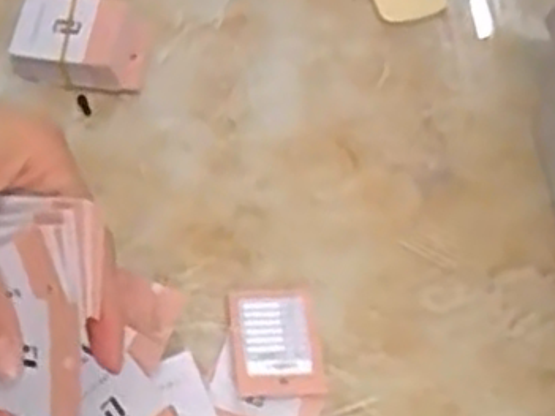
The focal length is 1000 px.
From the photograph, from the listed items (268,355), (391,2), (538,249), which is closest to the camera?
(268,355)

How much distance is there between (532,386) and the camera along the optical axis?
44.9 cm

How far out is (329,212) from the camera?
0.47 m

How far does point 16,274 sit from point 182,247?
0.443 ft

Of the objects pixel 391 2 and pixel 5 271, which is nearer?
pixel 5 271

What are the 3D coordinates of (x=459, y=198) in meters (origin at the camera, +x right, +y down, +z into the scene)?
(0.085, -0.005, 0.480)

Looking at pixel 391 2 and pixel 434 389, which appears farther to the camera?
pixel 391 2

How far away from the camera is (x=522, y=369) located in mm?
451

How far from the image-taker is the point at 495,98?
507mm

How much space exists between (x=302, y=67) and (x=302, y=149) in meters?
0.05

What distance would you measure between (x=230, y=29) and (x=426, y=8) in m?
0.10

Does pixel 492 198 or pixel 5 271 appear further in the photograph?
pixel 492 198

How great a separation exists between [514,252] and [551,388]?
0.204 feet

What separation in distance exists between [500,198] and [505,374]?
0.08 metres

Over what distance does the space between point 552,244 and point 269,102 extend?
0.15 meters

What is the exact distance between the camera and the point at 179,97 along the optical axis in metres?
0.49

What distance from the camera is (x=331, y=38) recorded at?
51.6 cm

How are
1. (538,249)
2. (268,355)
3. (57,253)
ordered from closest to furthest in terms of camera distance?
1. (57,253)
2. (268,355)
3. (538,249)

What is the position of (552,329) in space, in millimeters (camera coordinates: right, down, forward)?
(122, 54, 459)

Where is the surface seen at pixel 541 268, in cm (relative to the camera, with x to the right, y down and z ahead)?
(12.0, 2.7, 46.9)

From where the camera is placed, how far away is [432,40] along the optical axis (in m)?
0.52

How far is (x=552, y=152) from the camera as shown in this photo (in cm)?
48.5

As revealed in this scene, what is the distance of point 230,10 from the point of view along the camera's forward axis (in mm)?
520
